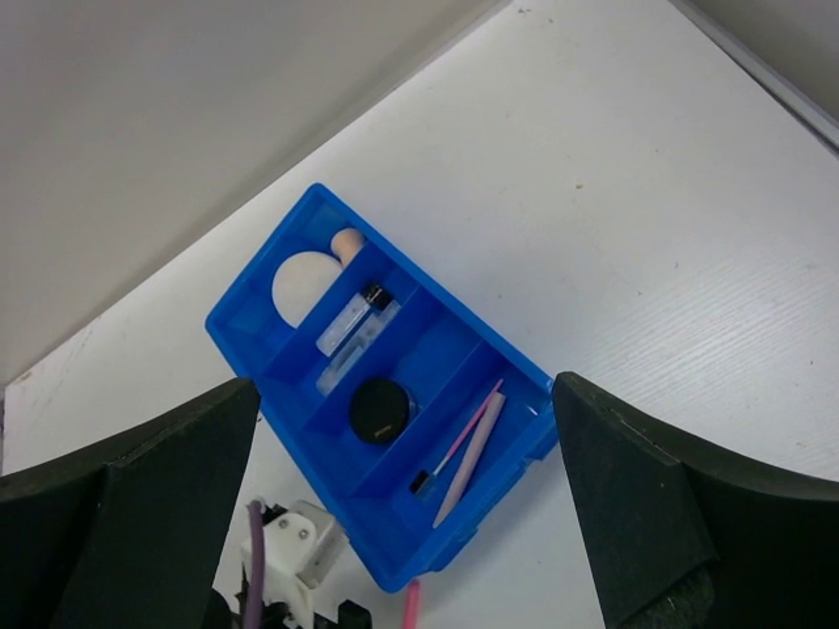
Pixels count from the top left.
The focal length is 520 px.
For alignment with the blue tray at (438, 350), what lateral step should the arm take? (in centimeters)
2.2 cm to the right

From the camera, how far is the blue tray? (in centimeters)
49.7 cm

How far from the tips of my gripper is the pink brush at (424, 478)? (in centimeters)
33.9 cm

